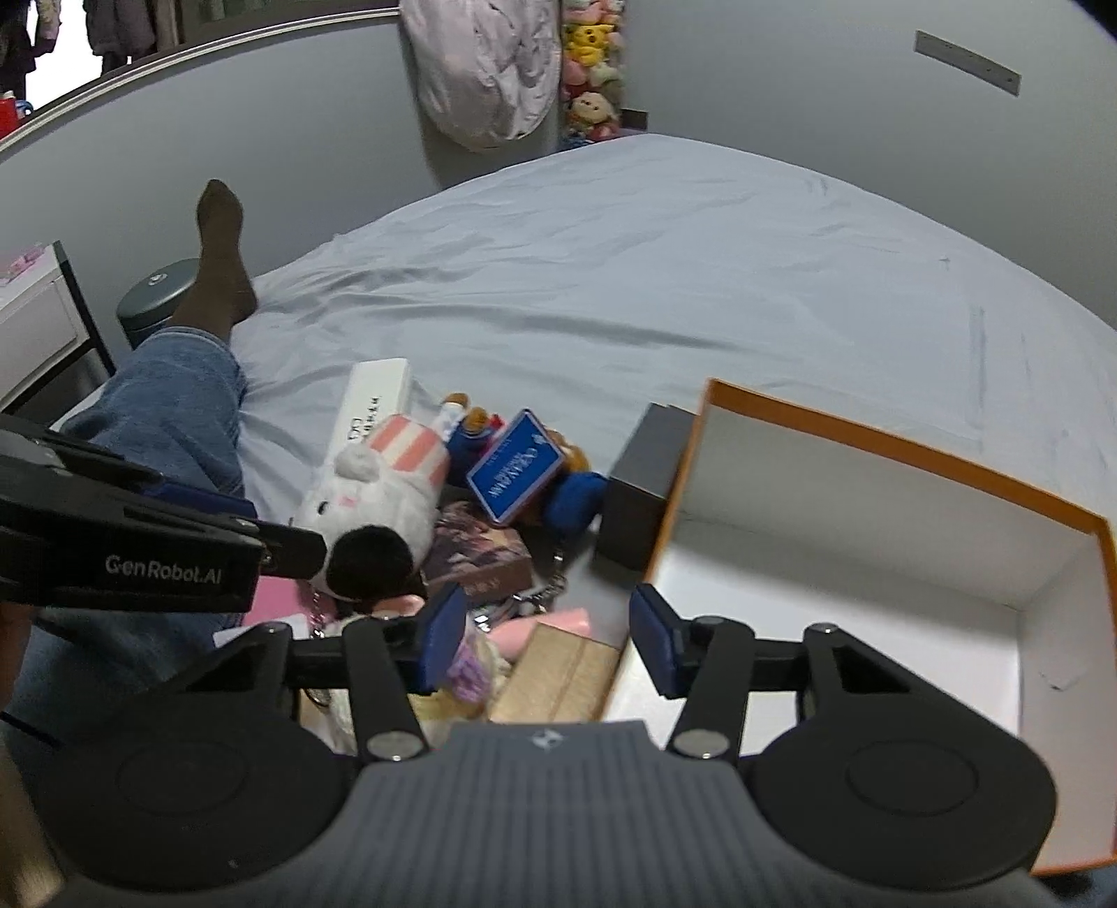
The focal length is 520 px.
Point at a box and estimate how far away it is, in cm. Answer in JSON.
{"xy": [641, 480], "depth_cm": 27.1}
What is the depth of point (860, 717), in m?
0.06
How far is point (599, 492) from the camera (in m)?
0.29
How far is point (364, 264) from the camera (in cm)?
60.9
